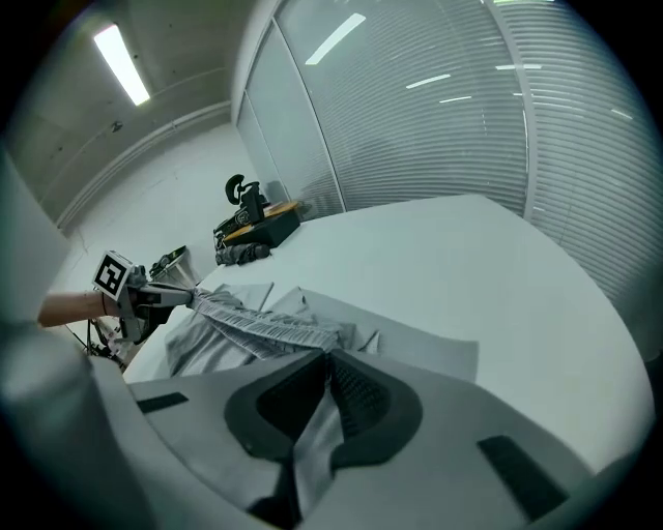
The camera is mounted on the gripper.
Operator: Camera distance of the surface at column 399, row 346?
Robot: 13.5 cm.
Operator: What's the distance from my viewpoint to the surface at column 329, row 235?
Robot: 43.6 cm.
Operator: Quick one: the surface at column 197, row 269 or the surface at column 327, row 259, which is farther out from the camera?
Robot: The surface at column 197, row 269.
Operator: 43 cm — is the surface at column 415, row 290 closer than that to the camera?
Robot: Yes.
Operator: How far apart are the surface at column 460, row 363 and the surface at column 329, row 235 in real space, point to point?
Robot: 39.7 cm.
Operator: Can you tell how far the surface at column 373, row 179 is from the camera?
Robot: 82.2 cm.
